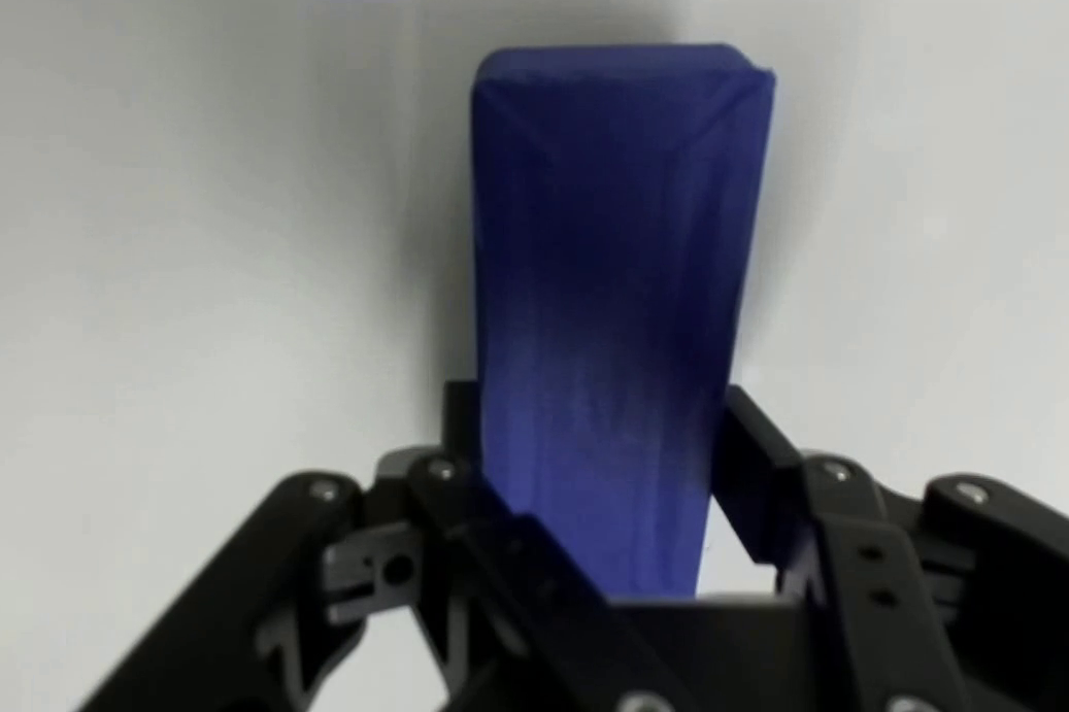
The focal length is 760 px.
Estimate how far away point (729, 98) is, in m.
0.13
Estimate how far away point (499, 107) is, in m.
0.13
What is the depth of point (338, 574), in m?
0.11
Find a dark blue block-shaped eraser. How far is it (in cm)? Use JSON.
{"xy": [616, 128], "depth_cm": 13.1}
